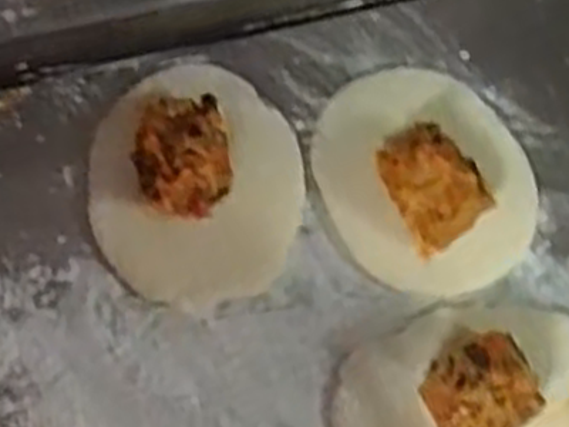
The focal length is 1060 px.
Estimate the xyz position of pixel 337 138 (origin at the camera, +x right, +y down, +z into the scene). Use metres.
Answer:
(0.023, -0.032, 0.456)

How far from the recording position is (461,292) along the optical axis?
44.2 centimetres

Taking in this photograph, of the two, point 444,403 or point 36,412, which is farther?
point 36,412

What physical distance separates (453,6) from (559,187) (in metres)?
0.096

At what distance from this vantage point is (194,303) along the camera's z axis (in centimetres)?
44.5

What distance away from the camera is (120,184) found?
452 millimetres

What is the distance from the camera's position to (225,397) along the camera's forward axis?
444 mm

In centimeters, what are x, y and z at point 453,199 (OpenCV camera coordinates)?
(6.7, -0.6, 42.4)

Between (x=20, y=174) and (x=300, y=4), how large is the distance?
0.143 m

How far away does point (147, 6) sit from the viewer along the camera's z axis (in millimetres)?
442

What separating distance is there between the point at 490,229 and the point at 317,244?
0.072 metres

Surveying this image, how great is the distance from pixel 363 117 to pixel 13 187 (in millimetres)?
154

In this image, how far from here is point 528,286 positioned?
1.454 ft

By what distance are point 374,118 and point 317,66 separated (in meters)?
0.037

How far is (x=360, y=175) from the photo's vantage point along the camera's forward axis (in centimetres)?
44.8

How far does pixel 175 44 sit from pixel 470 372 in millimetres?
198

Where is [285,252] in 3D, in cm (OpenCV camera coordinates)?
(0.0, 1.6, 44.9)

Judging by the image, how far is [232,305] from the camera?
0.446m

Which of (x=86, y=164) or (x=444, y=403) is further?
(x=86, y=164)

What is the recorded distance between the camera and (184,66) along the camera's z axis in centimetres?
46.8
